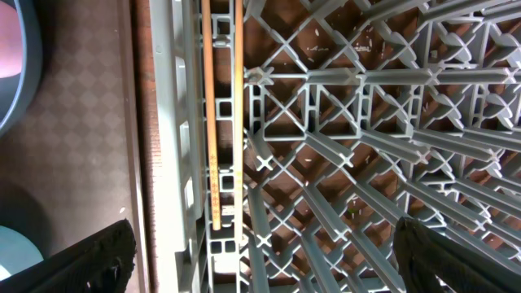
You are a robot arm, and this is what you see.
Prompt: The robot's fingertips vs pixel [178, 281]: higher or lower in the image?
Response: In the image, the robot's fingertips appear higher than pixel [178, 281].

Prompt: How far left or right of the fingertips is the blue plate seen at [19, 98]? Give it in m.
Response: 0.16m to the left, approximately.

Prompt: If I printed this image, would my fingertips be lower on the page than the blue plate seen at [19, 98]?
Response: Yes.

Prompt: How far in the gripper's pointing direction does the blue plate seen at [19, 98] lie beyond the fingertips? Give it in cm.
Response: 10cm in the pointing direction.

